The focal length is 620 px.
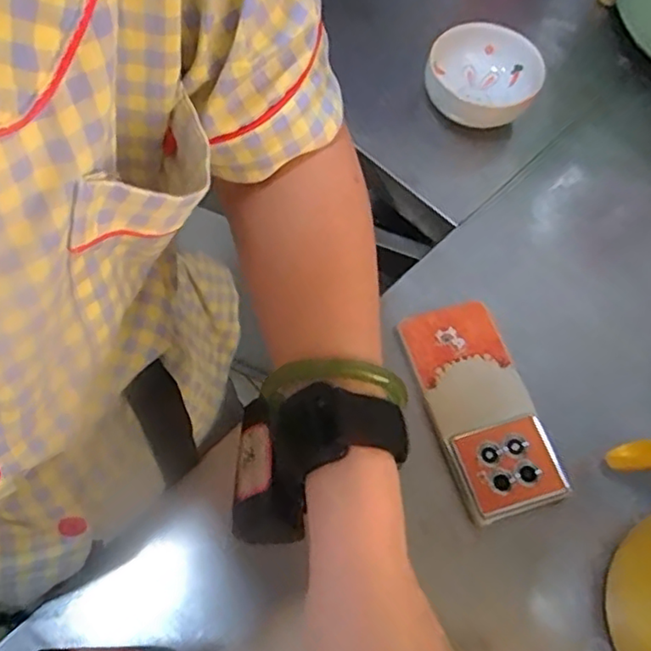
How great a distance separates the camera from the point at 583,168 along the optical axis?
669 mm

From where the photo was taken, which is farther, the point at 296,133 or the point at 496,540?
the point at 496,540

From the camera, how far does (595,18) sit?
2.332ft

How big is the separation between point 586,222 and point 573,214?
1.5cm

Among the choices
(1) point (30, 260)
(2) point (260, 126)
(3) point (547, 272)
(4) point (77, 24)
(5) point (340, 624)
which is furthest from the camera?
(3) point (547, 272)

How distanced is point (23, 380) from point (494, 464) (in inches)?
13.66

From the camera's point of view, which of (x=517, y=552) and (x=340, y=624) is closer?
(x=340, y=624)

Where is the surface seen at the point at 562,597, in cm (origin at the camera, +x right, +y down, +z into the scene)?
(16.3, 19.1, 45.1)

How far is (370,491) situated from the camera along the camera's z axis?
10.17 inches

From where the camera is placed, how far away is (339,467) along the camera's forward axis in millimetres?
263

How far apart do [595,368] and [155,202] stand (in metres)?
0.515

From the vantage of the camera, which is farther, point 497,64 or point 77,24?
point 497,64

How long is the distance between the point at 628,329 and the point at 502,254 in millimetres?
138

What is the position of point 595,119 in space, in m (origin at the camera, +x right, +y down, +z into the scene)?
(0.282, -0.219, 0.688)

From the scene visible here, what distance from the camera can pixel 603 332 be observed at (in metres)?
0.626

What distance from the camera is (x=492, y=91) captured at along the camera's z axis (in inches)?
23.98

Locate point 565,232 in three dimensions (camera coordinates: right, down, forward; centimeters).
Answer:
(24.2, -9.6, 66.0)

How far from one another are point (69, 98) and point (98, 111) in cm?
1.1

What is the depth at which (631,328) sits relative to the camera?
2.035 ft

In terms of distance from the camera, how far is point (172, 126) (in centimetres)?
25.3

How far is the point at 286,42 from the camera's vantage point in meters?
0.251

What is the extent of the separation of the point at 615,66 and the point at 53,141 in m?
0.649

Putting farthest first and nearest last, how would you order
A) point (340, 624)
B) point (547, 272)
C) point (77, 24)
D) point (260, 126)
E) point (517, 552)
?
point (547, 272) → point (517, 552) → point (260, 126) → point (340, 624) → point (77, 24)
